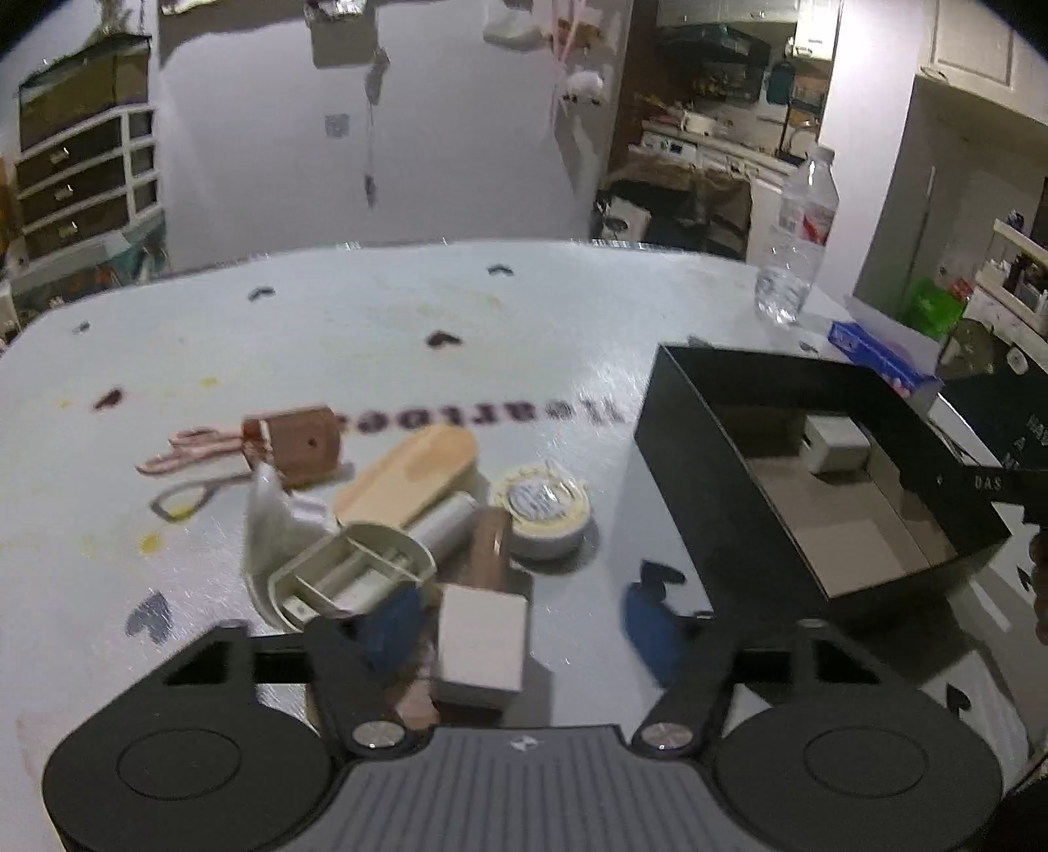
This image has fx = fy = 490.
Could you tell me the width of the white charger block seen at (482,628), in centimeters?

3.0

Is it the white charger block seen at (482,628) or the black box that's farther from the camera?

black box

